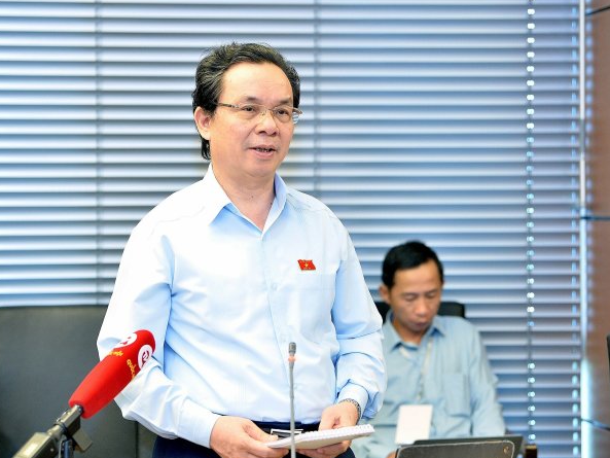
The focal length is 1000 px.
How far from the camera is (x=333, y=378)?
2497mm

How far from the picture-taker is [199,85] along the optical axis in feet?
8.30

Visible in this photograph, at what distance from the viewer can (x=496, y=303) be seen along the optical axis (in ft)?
14.0

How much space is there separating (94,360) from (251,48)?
1607 mm

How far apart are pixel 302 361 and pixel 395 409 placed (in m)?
1.56

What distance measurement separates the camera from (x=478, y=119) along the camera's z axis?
13.9ft

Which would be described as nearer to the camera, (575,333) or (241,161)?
(241,161)

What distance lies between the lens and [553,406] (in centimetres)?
430

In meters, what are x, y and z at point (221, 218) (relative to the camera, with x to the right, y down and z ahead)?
(-0.21, -0.03, 2.49)

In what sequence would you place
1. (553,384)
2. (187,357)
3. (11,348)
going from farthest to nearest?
(553,384)
(11,348)
(187,357)

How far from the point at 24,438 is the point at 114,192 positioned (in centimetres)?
105

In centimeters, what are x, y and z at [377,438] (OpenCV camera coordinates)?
(27, 79, 380)

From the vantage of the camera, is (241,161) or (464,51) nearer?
(241,161)

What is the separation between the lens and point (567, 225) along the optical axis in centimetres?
427

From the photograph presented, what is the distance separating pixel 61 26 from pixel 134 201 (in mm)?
755

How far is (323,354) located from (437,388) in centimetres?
156

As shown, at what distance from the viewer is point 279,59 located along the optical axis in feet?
8.25

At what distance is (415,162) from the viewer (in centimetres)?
422

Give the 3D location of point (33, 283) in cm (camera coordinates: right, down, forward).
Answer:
(-110, 22, 405)

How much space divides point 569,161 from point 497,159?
1.00ft

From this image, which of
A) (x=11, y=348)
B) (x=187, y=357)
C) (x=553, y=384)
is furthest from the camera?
(x=553, y=384)

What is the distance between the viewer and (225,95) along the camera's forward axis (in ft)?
8.00
